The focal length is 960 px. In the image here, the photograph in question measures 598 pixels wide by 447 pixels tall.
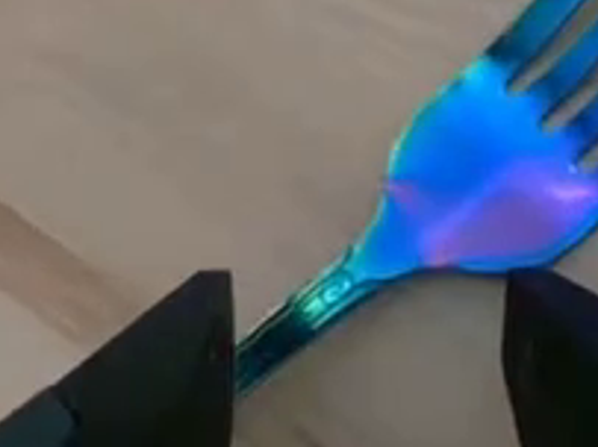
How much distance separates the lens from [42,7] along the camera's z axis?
13.9 centimetres

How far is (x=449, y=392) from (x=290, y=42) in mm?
49

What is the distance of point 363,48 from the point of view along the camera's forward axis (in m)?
0.121

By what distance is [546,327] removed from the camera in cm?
9.3

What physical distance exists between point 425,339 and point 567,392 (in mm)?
27

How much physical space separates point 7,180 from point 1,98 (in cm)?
1.3

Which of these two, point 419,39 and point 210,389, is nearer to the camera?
point 210,389

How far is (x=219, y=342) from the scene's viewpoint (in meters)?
0.090

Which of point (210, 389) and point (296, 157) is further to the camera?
point (296, 157)

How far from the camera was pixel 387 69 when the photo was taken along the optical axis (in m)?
0.120

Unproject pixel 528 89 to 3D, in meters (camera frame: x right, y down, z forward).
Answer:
(0.027, -0.016, 0.112)

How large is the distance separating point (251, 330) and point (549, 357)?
1.61 inches

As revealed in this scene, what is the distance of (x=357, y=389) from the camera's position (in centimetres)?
11.6

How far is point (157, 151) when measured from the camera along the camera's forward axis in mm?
130

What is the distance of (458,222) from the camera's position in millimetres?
112

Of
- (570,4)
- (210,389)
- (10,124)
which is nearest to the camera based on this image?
(210,389)

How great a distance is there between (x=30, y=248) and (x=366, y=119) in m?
0.051

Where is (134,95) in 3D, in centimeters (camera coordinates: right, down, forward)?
(-2.3, -1.8, 13.2)

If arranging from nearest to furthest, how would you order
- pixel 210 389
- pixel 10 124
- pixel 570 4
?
pixel 210 389 < pixel 570 4 < pixel 10 124

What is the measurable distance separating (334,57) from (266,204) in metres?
0.021

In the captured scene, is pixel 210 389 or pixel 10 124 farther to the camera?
pixel 10 124

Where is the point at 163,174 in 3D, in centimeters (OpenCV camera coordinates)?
(-1.8, -0.7, 12.9)

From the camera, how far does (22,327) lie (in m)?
0.133
